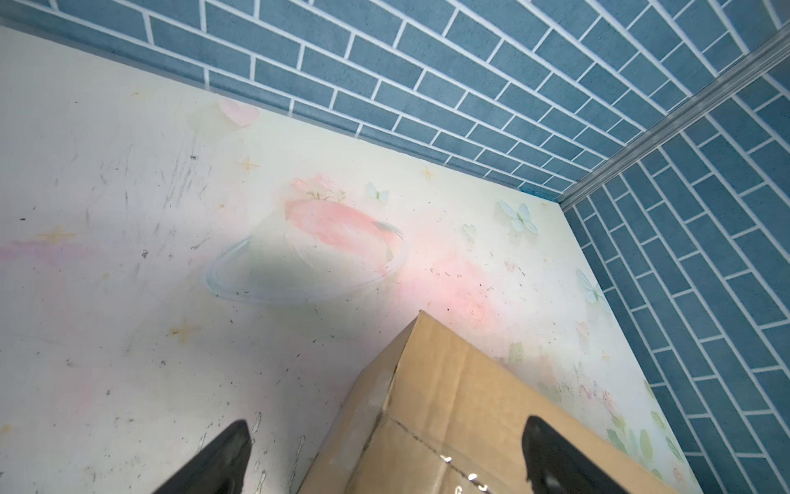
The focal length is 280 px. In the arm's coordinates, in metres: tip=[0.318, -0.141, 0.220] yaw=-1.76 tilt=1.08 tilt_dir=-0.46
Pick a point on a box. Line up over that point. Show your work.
Box: pixel (437, 408)
Going straight down, the gripper lands at: (276, 447)
Gap right in the picture ~ 0.059 m
Gap up in the picture ~ 0.014 m
Picture right, in the arm's axes = (cos(yaw), sin(yaw)) = (cos(-1.76), sin(-1.76)) = (-0.188, -0.982)
Picture up, in the arm's axes = (-sin(yaw), cos(yaw)) = (0.982, -0.188)
Move = gap right * picture right + gap up * picture up = 0.059 * (-0.188, -0.982) + 0.014 * (0.982, -0.188) = (0.003, -0.061) m
Goal = tip + move = (0.318, -0.141) + (0.003, -0.061) = (0.321, -0.202) m
Distance to move = sqrt(0.003**2 + (-0.061)**2) = 0.061 m
Lined up before moving (within 0.02 m)? 0.061 >= 0.02, so no
